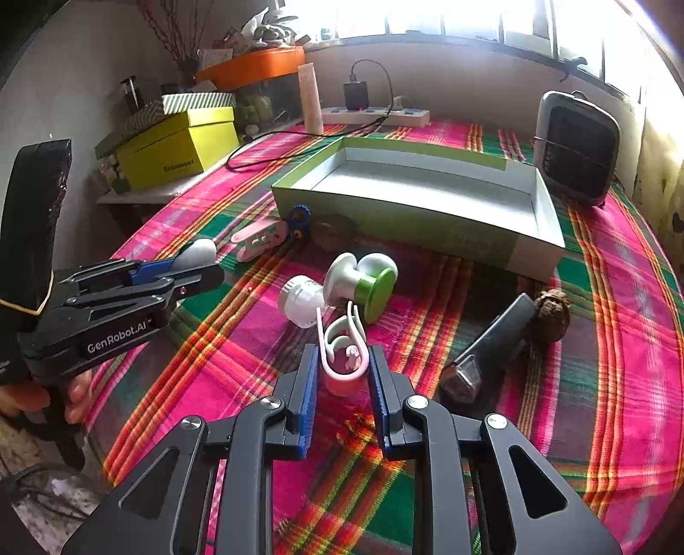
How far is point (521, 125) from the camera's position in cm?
41.1

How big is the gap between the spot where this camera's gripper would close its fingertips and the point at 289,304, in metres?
0.04

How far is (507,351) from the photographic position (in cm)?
10.6

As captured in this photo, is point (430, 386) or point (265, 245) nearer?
point (430, 386)

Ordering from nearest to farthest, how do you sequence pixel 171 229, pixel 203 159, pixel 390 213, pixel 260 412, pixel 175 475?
pixel 175 475, pixel 260 412, pixel 390 213, pixel 171 229, pixel 203 159

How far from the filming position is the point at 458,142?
1.167ft

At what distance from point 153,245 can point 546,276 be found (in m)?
0.40

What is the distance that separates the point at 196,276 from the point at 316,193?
0.365 ft

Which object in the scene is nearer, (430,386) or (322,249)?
(430,386)

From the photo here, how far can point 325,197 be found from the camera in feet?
0.65

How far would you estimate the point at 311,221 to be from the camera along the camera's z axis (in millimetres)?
195

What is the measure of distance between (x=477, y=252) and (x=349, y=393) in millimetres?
130

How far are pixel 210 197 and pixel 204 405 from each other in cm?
28.7

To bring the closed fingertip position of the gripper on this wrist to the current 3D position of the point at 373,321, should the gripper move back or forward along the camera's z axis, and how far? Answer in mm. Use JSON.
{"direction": "forward", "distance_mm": 23}

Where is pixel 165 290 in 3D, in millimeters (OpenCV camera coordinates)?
(-95, 3, 121)

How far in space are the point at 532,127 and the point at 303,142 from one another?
1.705 ft

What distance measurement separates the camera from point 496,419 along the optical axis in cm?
6.3

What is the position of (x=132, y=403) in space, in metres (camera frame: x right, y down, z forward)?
(-0.148, 0.083, 0.129)

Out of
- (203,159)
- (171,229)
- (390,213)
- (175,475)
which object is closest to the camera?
(175,475)

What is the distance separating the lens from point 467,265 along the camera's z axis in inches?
6.85

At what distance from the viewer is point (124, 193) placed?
0.50 m

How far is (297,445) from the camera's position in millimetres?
63

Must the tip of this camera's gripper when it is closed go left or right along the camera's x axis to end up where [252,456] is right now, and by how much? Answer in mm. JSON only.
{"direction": "left", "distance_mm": 23}

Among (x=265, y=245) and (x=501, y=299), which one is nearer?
(x=501, y=299)

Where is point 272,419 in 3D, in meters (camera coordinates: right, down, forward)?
(-0.021, 0.041, 0.071)

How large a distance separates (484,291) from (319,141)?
37.9 centimetres

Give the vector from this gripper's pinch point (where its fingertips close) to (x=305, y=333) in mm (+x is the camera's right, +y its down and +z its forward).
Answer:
(-22, -8, 27)
